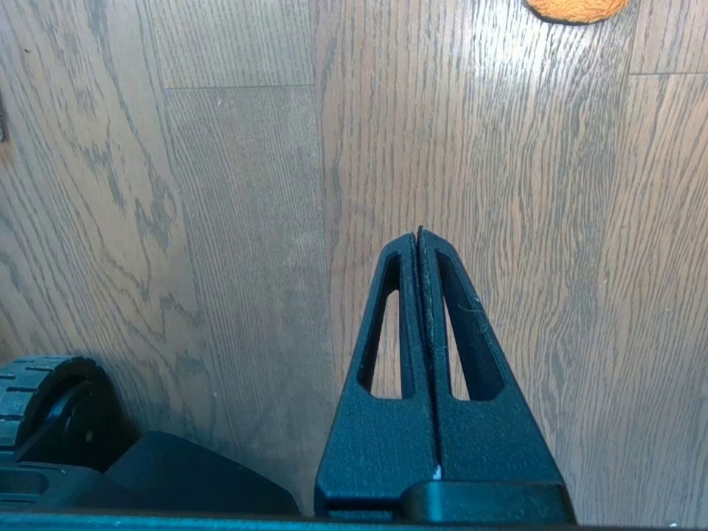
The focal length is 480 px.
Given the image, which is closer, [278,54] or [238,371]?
[278,54]

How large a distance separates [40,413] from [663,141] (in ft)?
1.92

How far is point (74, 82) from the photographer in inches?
16.13

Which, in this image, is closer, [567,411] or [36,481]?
[36,481]

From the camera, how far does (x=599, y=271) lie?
1.420ft

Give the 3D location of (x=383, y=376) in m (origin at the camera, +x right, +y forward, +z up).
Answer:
(0.030, 0.487, -0.115)

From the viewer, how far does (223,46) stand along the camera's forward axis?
1.278 feet

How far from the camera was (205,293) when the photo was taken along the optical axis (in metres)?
0.47

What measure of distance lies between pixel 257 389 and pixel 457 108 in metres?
0.35

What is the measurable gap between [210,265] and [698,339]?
48.8 centimetres

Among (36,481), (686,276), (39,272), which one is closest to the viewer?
(36,481)

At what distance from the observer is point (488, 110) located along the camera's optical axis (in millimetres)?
389

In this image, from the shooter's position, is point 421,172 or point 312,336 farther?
point 312,336

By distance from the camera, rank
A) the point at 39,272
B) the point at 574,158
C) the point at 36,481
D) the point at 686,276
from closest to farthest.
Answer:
1. the point at 36,481
2. the point at 574,158
3. the point at 686,276
4. the point at 39,272

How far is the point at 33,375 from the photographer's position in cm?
42.9

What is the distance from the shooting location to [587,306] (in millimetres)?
447

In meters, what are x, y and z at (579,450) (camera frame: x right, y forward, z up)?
(0.251, 0.513, -0.207)

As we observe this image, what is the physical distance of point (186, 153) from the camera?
42.4 cm

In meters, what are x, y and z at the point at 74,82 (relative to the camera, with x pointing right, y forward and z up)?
(-0.238, 0.410, 0.156)

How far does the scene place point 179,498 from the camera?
0.42 m

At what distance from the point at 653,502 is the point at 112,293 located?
0.65 m

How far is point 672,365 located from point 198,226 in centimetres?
49.2

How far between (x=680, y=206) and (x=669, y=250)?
4.2 centimetres
